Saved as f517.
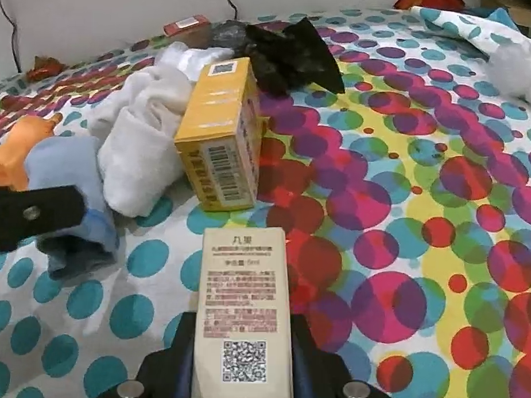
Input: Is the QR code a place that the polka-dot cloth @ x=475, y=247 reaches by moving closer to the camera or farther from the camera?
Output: Closer.
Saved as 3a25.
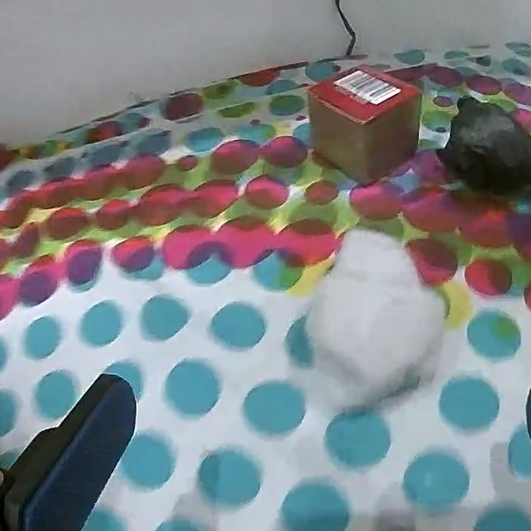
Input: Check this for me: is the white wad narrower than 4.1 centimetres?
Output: No.
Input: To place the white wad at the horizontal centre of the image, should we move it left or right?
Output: Left.
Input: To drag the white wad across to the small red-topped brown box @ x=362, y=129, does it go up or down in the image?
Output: Up.
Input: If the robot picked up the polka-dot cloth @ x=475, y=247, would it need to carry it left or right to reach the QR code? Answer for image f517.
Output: Left.
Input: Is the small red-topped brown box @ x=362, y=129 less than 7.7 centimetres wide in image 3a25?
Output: Yes.
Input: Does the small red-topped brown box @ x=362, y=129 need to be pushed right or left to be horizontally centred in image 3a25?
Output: Left.
